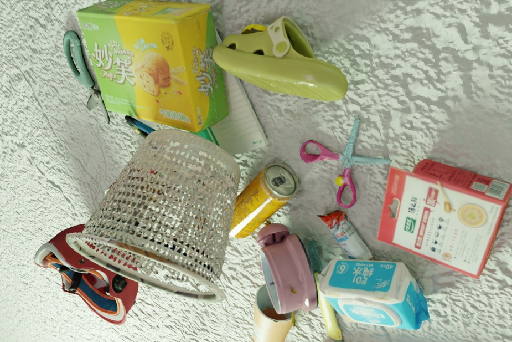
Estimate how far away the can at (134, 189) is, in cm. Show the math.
Edges: (102, 200), (165, 200)
Actual span parallel to the image plane: about 11.4 cm
Span in the image = 165 - 102 = 63 px
Focal length: about 510 px
Distance = focal length * actual span / span in the image = 510 * 11.4 / 63 = 92.3 cm
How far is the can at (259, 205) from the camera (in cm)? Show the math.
Edges: (292, 171), (229, 234)
Actual span parallel to the image plane: about 13.4 cm
Span in the image = sqrt((292 - 229)^2 + (234 - 171)^2) = 89 px
Distance = focal length * actual span / span in the image = 510 * 13.4 / 89 = 76.8 cm
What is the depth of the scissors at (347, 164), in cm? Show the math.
Edges: (304, 142), (355, 203)
Actual span parallel to the image plane: about 10.3 cm
Span in the image = sqrt((355 - 304)^2 + (203 - 142)^2) = 80 px
Distance = focal length * actual span / span in the image = 510 * 10.3 / 80 = 65.7 cm
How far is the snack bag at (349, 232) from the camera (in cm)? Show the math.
Edges: (330, 212), (363, 259)
Actual span parallel to the image plane: about 8.2 cm
Span in the image = sqrt((363 - 330)^2 + (259 - 212)^2) = 57 px
Distance = focal length * actual span / span in the image = 510 * 8.2 / 57 = 73.4 cm
